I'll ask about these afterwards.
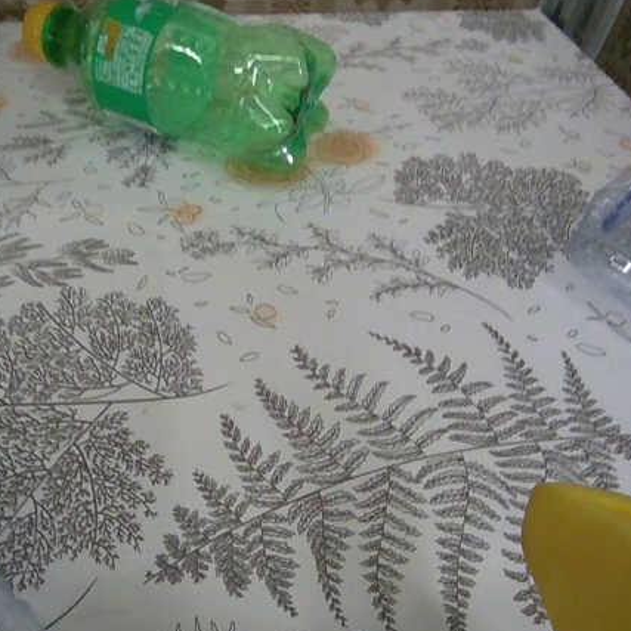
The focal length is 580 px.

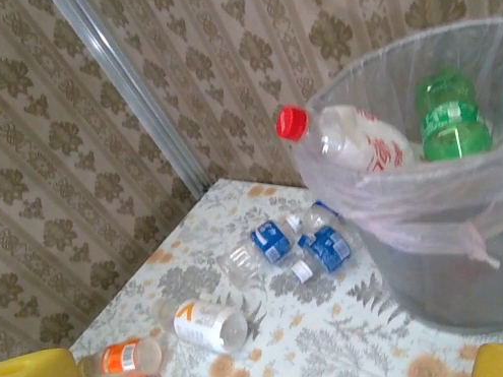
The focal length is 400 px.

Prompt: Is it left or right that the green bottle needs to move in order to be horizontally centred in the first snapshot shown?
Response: Right

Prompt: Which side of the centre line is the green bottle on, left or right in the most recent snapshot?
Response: Right

